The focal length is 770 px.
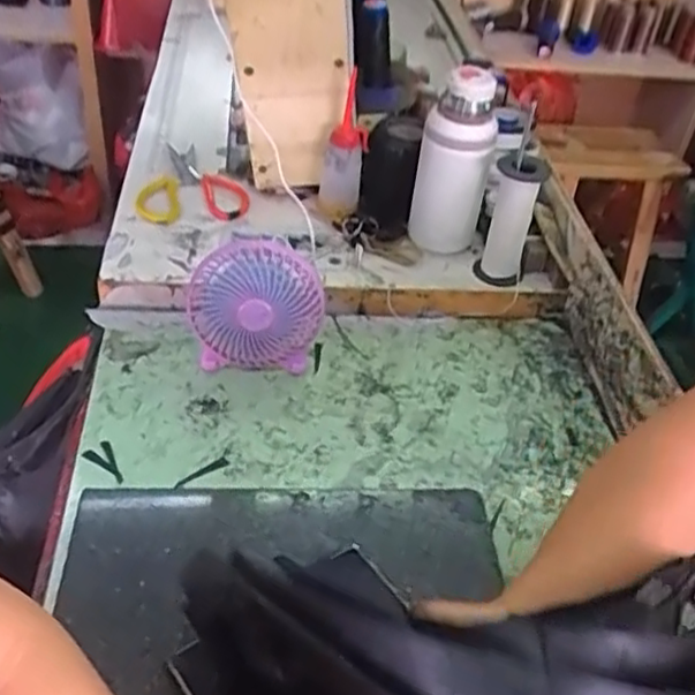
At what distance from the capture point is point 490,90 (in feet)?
2.793

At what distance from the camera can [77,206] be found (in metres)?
2.007

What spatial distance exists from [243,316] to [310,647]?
1.390ft

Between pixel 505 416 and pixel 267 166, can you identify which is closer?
pixel 505 416

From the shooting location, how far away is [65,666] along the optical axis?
13.70 inches

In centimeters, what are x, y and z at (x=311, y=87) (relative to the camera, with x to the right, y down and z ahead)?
(-4.2, -30.8, 90.9)

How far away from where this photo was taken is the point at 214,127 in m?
1.241

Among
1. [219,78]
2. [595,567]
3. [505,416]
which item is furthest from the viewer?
[219,78]

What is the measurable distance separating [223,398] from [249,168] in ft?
1.246

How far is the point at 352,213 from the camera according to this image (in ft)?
3.120

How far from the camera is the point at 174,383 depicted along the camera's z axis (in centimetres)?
78.4

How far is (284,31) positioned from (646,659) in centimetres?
73.8

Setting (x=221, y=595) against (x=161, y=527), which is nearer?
(x=221, y=595)

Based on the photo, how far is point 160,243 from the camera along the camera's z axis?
908 millimetres

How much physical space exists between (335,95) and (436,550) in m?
0.560

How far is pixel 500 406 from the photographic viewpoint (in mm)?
796

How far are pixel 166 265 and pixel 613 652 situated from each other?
652 mm

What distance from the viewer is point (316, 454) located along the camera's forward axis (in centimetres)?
72.0

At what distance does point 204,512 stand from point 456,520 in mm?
208

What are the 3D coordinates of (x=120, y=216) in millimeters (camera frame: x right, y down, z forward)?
(-280, -162, 949)

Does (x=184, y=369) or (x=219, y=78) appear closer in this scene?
(x=184, y=369)

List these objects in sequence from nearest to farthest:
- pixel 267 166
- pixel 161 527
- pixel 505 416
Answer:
pixel 161 527, pixel 505 416, pixel 267 166

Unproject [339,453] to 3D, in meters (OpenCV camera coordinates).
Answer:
(-0.008, 0.100, 0.727)
